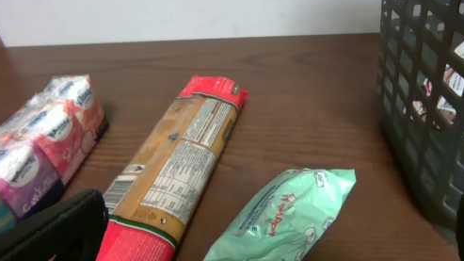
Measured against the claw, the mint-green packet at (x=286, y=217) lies right.
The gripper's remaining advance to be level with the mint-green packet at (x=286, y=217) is 9.2 cm.
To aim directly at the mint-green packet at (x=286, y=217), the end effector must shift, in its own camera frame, down.
